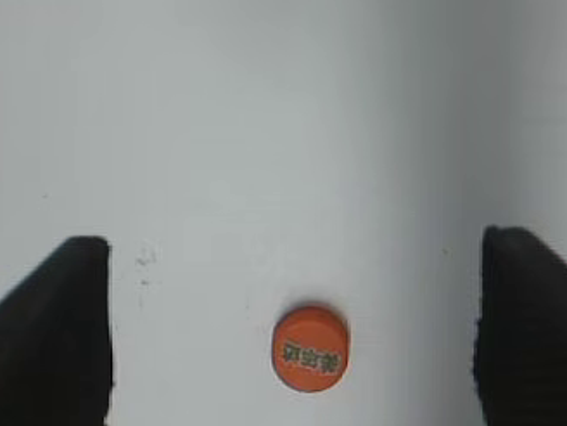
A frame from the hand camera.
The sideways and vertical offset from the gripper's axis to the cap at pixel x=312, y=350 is 0.008 metres right and 0.129 metres down.
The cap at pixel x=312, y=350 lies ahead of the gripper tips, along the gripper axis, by 0.146 metres.
